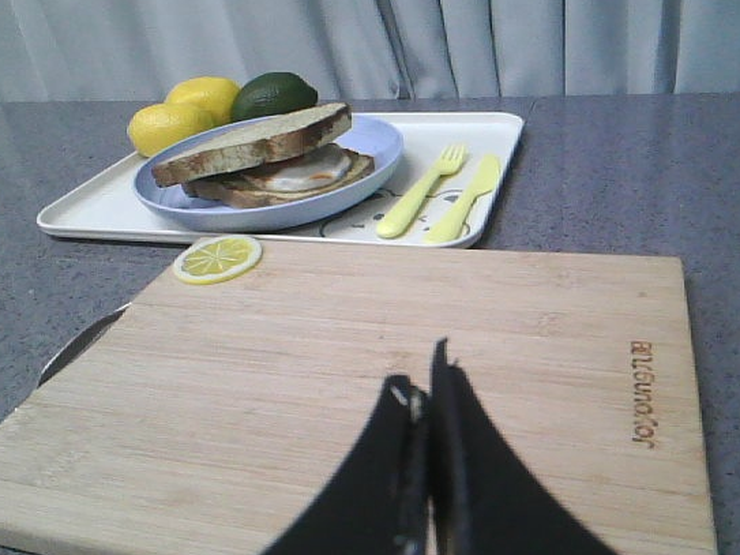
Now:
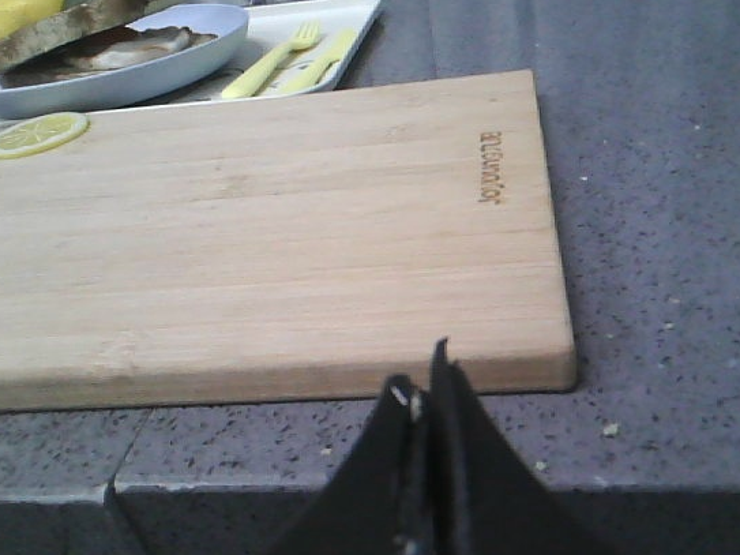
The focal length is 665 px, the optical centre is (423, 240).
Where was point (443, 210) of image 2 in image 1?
[597, 444]
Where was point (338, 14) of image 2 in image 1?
[482, 130]
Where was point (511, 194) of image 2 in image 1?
[665, 437]
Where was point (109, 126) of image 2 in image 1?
[280, 257]
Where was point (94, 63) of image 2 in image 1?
[268, 185]
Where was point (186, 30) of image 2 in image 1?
[347, 153]
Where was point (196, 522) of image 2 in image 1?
out of view
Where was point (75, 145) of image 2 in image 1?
[252, 278]
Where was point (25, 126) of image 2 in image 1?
[207, 246]
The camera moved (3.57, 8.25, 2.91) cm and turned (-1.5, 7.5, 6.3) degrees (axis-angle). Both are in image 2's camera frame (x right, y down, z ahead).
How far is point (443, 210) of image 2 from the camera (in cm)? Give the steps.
Match in image 1: (597, 444)
Lens distortion: small
Without the rotation = (597, 444) rotated by (1.5, -7.5, -6.3) degrees = (525, 405)
Shift in y = 405 - 210 = 195 px
Pixels from centre = 405 - 240 = 165 px
Depth = (focal length * move down - pixels from centre * move ahead) / shift = (665 * 8.25 - 165 * 2.91) / 195 = (5486.25 - 480.15) / 195 = 5006.1 / 195 = 25.7 cm
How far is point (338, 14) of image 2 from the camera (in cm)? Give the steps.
Match in image 1: (482, 130)
Lens distortion: small
Without the rotation = (482, 130) rotated by (1.5, -7.5, -6.3) degrees = (382, 111)
Shift in y = 111 - 14 = 97 px
Pixels from centre = 111 - 240 = -129 px
Depth = (focal length * move down - pixels from centre * move ahead) / shift = (665 * 8.25 - (-129) * 2.91) / 97 = (5486.25 - (-375.39)) / 97 = 5861.64 / 97 = 60.4 cm
